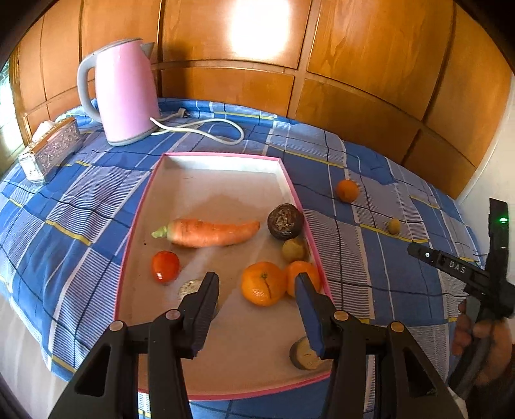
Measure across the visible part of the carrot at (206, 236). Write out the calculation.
Actual size ≈ 2.8 cm
Endpoints: (206, 247), (207, 221)
Apparent size = √((207 - 206)² + (247 - 221)²) = 26 px
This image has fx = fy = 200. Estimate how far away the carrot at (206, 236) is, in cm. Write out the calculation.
Distance from the camera = focal length · actual size / apparent size = 200 · 2.8 / 26 = 21.5 cm
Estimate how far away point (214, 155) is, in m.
0.288
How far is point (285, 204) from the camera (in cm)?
23.1
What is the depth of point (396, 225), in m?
0.274
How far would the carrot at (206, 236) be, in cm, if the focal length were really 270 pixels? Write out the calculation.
Distance from the camera = focal length · actual size / apparent size = 270 · 2.8 / 26 = 29.1 cm
